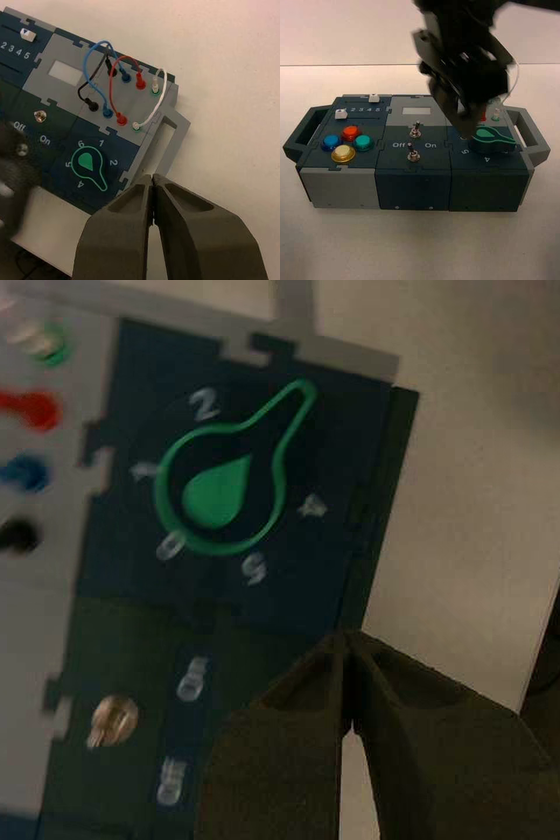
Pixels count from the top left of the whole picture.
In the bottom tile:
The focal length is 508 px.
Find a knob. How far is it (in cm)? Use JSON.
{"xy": [224, 489], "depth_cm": 16.3}
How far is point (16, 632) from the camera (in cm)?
19.0
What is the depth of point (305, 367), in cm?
17.7
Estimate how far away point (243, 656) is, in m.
0.20
